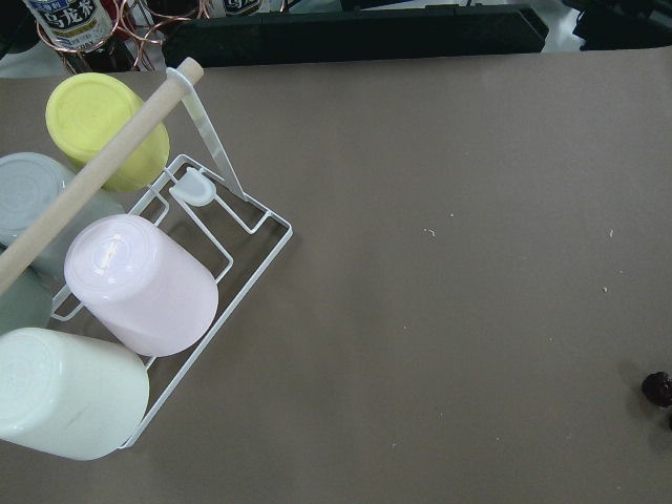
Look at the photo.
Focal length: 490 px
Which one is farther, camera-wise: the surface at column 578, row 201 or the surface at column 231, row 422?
The surface at column 578, row 201.
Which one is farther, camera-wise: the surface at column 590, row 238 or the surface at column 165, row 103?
The surface at column 590, row 238.
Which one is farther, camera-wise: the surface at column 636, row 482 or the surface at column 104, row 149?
The surface at column 636, row 482.
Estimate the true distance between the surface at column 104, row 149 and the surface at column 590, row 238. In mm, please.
404 mm.
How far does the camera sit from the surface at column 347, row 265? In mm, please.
438 mm.
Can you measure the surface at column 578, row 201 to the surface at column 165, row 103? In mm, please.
370 mm.
